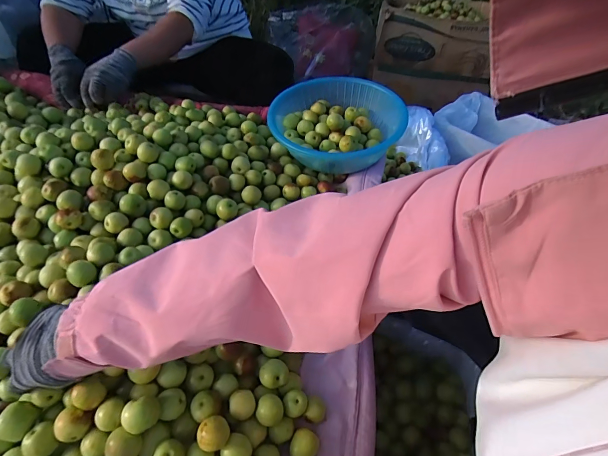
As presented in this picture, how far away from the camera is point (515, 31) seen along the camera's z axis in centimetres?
9.2

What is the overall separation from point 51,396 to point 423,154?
1080mm

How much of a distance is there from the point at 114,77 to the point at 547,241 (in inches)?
36.88

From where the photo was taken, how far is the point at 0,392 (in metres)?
0.435

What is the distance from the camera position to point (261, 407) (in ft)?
1.414

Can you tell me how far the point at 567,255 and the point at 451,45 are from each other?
1.541m

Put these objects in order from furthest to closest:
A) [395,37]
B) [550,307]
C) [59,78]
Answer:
[395,37], [59,78], [550,307]

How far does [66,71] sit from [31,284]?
0.591m

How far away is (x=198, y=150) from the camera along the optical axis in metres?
0.690

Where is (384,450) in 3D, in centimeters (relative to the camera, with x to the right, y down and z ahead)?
(12.9, 35.2, 58.5)

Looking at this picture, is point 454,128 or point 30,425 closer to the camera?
point 30,425

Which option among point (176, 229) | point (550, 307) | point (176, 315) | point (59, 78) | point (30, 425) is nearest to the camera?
point (550, 307)

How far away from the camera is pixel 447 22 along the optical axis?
4.474 ft

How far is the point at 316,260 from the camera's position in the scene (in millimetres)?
254

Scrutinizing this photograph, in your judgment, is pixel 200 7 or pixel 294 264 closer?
pixel 294 264

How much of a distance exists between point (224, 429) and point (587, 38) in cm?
44.1

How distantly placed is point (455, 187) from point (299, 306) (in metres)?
0.139

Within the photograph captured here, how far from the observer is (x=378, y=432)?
1.987 ft

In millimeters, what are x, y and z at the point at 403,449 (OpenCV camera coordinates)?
(162, 355, 591)

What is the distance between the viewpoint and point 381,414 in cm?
62.8

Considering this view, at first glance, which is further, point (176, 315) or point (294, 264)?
point (176, 315)

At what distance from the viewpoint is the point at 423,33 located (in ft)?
4.593

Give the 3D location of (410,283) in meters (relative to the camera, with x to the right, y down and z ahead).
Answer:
(0.070, 0.035, 0.233)
